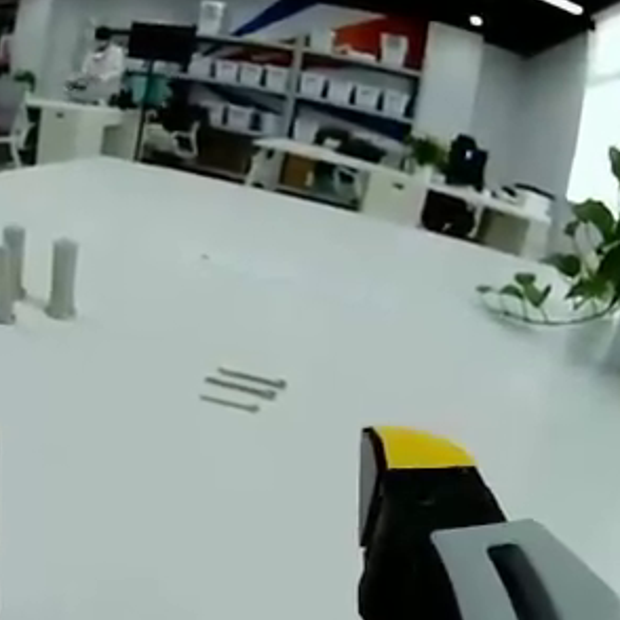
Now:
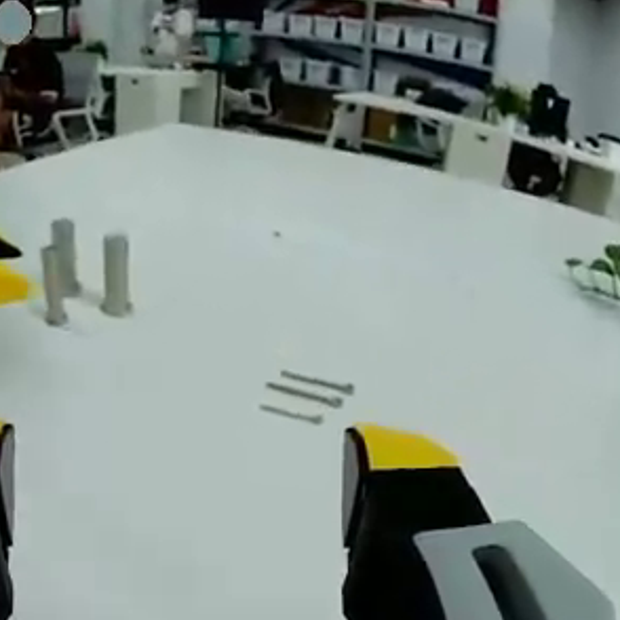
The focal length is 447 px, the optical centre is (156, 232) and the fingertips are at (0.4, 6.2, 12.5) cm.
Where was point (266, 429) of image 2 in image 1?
[209, 419]
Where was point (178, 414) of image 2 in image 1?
[127, 403]
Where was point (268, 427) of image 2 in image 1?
[211, 417]
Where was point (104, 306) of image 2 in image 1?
[48, 310]
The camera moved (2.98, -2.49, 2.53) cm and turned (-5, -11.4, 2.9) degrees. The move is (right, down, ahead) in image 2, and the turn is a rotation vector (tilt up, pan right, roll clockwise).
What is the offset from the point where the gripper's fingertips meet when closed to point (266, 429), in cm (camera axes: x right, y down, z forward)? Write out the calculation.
Match in image 1: (209, 419)
Lens distortion: too large to triangulate
Depth ≈ 24.4 cm
Right of the camera ≈ 6.6 cm
Down from the camera ≈ 11.8 cm
Offset = (right, down, depth) - fingertips = (6.6, 11.8, 24.4) - (0.4, 6.2, 12.5) = (6.2, 5.6, 11.9) cm
Is that point where the fingertips would close? no
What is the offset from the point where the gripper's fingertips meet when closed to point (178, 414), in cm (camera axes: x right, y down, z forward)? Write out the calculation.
Match in image 1: (127, 403)
Lens distortion: small
Without the rotation = (127, 403) rotated by (5, 11.4, -2.9) degrees = (223, 360)
Disparity in y = 360 - 414 = -54 px
Pixels from centre = 360 - 232 = 128 px
Depth = (focal length · move down - pixels from centre · move ahead) / disparity = (447 · (-2.49) - 128 · 2.53) / (-54) = (-1113.03 - 323.84) / (-54) = -1436.87 / (-54) = 26.6 cm
Right of the camera ≈ 1.3 cm
Down from the camera ≈ 11.4 cm
Offset = (right, down, depth) - fingertips = (1.3, 11.4, 26.6) - (0.4, 6.2, 12.5) = (0.9, 5.2, 14.1) cm
Is that point where the fingertips would close? no
